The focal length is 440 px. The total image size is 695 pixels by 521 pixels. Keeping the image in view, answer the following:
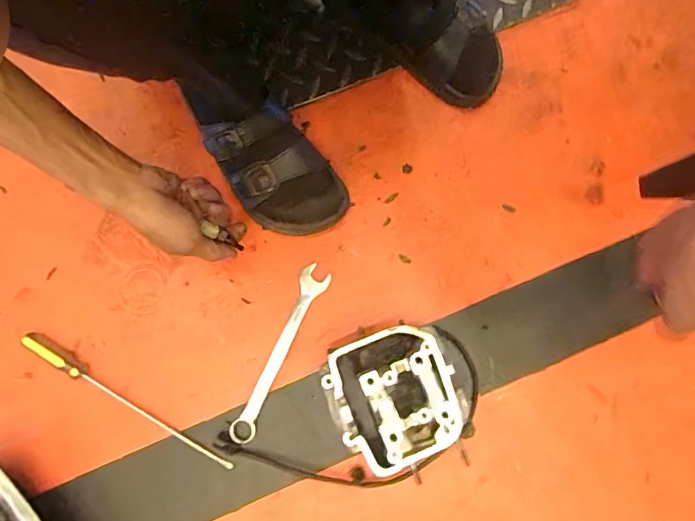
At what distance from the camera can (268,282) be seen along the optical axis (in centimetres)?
50.9

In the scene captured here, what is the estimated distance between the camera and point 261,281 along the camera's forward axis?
0.510m

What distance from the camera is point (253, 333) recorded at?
49.7 centimetres

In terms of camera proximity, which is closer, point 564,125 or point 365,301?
point 365,301

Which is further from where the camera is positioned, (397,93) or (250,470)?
(397,93)

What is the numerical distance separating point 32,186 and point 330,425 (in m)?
0.448

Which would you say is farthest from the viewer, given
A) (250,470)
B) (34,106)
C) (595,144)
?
(595,144)

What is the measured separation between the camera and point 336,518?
0.466 metres

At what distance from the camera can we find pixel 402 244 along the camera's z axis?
0.520 meters

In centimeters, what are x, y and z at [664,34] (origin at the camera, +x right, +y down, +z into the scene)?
(41.1, -29.4, 57.7)

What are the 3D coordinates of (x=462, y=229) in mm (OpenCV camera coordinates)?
(137, -37, 530)

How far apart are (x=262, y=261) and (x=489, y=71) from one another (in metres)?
0.352

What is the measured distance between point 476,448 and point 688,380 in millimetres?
247

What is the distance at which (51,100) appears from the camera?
1.226 feet

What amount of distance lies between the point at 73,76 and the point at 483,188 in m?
0.513

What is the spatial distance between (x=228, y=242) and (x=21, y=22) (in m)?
0.362

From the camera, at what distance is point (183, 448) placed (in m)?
0.495

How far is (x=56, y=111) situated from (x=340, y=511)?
18.27 inches

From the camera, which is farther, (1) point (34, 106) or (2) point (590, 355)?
(2) point (590, 355)

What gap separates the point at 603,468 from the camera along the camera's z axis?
0.483 metres

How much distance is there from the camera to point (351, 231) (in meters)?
0.520

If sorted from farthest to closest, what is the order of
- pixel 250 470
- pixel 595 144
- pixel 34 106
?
pixel 595 144 > pixel 250 470 > pixel 34 106

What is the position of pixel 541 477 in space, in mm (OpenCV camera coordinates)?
(210, 237, 484)
